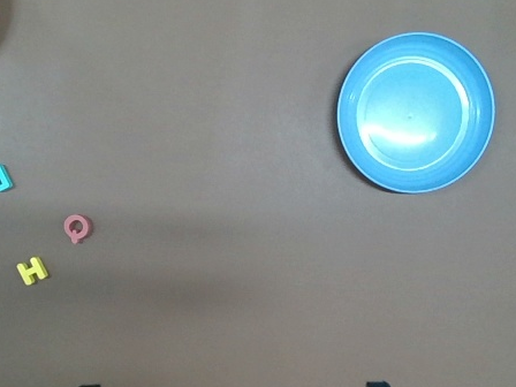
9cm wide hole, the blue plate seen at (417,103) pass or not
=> no
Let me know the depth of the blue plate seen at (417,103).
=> I'd say 0.571m.
